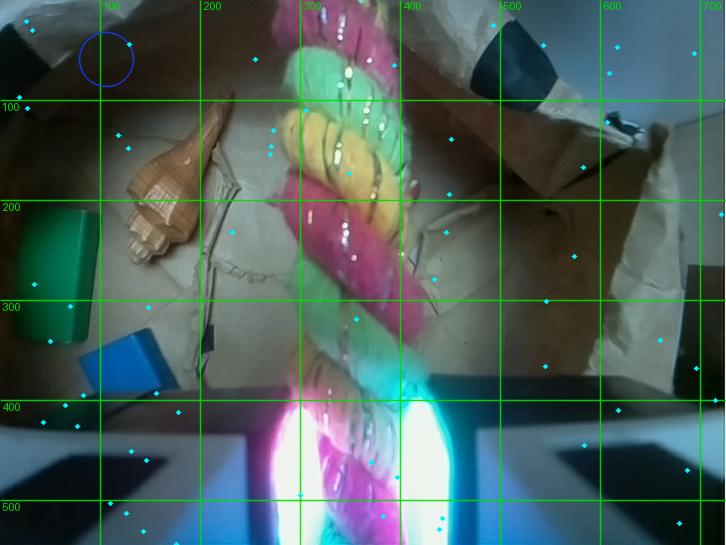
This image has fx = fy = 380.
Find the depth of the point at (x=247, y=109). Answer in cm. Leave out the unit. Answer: 18
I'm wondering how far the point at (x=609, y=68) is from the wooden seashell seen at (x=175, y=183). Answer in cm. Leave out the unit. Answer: 24
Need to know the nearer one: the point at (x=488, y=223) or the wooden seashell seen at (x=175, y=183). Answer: wooden seashell seen at (x=175, y=183)
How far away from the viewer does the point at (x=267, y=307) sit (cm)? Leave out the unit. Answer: 19
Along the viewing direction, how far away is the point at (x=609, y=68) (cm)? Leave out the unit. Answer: 20
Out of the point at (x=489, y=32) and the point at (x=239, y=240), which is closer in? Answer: point at (x=489, y=32)
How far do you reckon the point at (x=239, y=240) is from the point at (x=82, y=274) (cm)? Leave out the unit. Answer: 8
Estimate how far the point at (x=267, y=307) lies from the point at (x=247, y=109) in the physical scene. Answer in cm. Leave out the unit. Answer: 10
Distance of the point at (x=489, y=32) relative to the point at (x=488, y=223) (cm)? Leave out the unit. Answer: 11
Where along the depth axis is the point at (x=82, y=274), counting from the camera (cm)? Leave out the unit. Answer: 17
